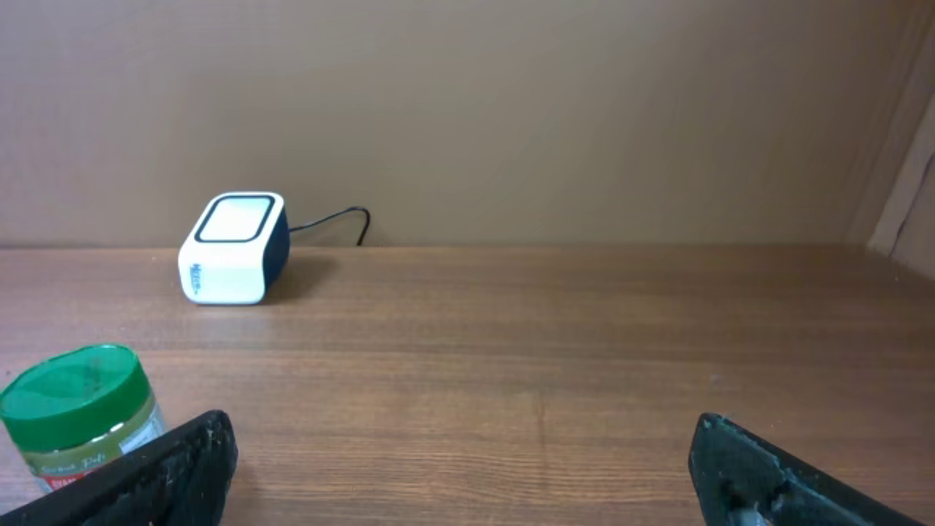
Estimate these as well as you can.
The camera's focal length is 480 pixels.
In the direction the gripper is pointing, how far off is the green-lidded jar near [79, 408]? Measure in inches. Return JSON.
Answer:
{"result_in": 4.8}
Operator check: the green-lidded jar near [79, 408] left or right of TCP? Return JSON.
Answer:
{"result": "left"}
